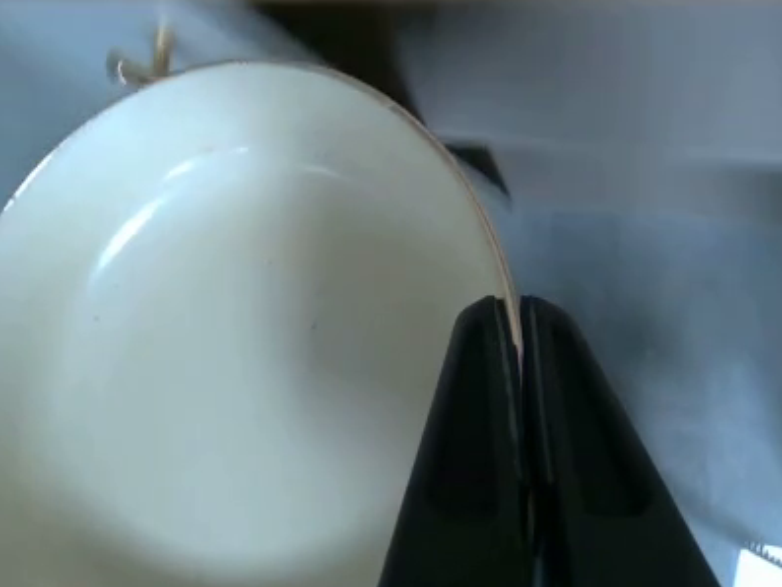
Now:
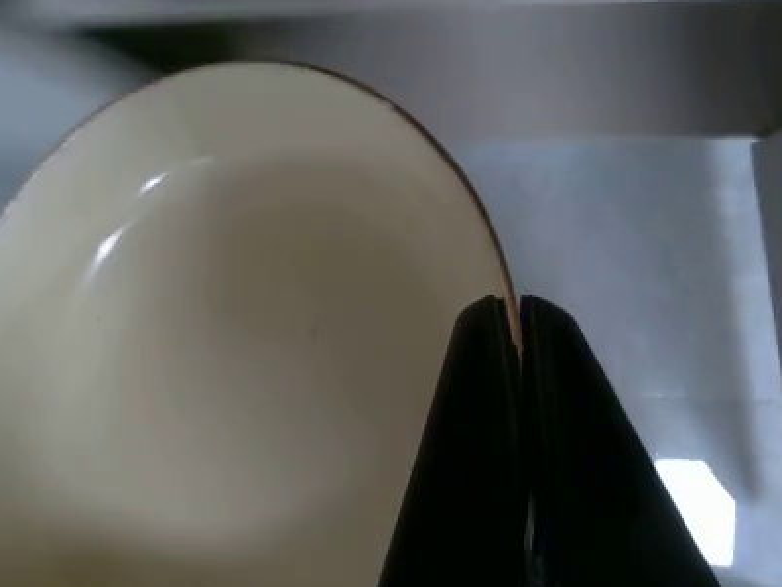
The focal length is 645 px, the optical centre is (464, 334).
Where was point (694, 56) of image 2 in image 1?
out of view
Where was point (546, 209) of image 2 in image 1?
[677, 268]
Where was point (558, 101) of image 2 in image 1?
[693, 196]
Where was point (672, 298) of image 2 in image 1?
[765, 346]
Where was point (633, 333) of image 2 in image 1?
[730, 368]
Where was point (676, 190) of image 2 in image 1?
[778, 267]
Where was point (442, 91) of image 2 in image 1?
[614, 180]
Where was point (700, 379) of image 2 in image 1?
[778, 411]
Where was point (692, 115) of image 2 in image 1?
out of view
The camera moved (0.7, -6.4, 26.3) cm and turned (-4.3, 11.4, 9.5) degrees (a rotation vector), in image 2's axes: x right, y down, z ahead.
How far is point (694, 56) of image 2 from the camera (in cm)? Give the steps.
Match in image 1: out of view, so can't triangulate
Depth ~ 48.5 cm
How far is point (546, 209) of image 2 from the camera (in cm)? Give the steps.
Match in image 1: (677, 268)
Lens distortion: small
Corrected for the turn = (677, 268) rotated by (4.3, -11.4, -9.5) degrees = (527, 200)
Disparity in x = 527 - 546 = -19 px
Pixels from centre = 527 - 464 = 63 px
Depth = (focal length * move right - pixels from centre * move ahead) / disparity = (645 * 0.7 - 63 * 26.3) / (-19) = (451.5 - 1656.9) / (-19) = -1205.4 / (-19) = 63.4 cm
